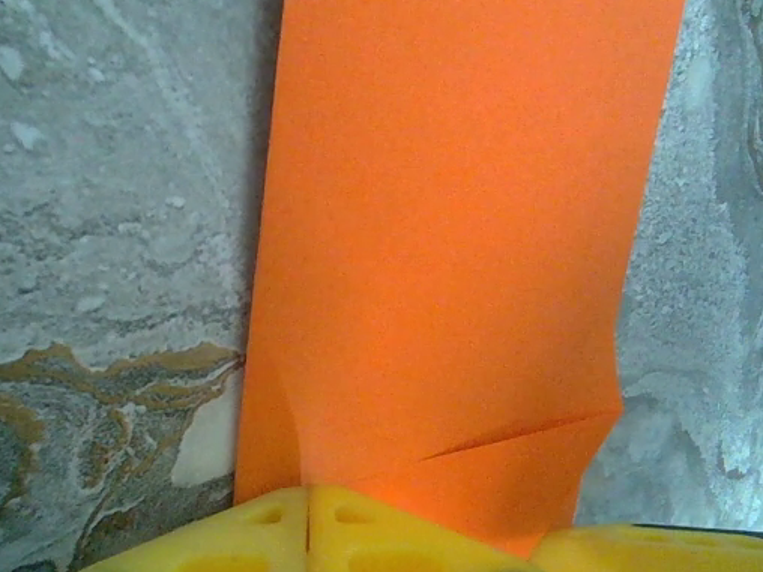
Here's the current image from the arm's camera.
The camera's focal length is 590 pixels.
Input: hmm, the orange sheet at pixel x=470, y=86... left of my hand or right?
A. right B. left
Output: A. right
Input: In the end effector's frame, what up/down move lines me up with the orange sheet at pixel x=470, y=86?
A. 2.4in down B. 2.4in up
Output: B. 2.4in up
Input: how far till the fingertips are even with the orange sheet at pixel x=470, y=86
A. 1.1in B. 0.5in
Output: A. 1.1in
